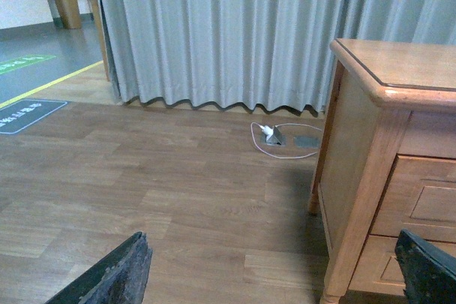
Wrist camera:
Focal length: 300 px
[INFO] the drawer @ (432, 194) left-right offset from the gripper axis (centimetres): right: 28.5
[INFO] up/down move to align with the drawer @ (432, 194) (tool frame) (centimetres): down: 17.0
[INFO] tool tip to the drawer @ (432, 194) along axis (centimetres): 30.4
